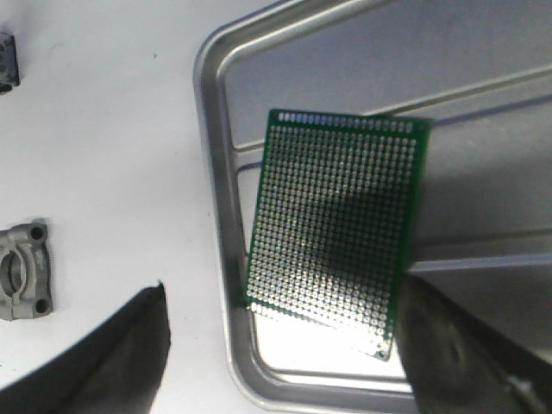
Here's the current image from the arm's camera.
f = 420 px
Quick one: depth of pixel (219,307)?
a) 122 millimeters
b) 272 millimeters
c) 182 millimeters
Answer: c
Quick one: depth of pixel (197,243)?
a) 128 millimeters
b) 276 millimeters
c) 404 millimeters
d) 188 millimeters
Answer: d
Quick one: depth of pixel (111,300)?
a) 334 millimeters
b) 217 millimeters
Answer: b
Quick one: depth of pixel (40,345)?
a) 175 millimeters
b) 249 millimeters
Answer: b
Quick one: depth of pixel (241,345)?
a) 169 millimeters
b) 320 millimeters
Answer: a
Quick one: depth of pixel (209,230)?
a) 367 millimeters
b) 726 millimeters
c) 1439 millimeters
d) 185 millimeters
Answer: d
